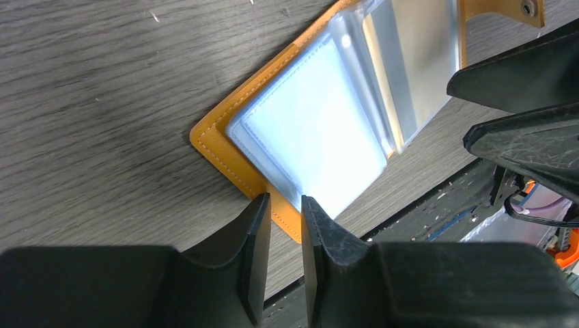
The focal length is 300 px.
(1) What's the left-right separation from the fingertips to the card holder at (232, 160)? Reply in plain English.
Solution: To be in line with the card holder at (232, 160), the fingertips should slide 0.9 inches left.
